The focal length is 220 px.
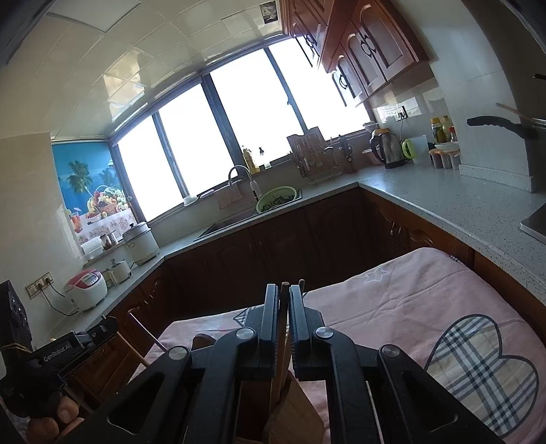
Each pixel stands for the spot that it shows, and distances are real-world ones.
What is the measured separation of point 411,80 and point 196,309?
6.990 feet

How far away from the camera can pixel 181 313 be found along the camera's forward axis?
4.542 feet

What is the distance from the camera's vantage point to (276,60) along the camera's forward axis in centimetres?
173.1

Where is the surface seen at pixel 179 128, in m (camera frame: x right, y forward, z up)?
(-0.952, 1.933, 0.965)

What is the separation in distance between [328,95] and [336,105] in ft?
0.403

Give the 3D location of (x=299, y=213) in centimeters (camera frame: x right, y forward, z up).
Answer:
(16.0, 131.9, 5.2)

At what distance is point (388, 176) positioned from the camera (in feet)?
3.292

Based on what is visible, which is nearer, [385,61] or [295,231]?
[385,61]

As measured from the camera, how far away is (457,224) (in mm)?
345

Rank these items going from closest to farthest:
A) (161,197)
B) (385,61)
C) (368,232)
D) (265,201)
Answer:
(385,61), (368,232), (265,201), (161,197)

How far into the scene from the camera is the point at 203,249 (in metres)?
1.419

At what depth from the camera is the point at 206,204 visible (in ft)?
6.385

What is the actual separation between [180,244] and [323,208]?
3.647 feet

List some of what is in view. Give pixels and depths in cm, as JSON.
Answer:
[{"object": "pink cloth", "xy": [434, 303], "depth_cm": 25.5}]

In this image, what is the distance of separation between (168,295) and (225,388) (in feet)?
5.082

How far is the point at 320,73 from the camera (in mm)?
1645

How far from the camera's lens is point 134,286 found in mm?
1073

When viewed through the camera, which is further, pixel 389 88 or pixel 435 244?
pixel 389 88
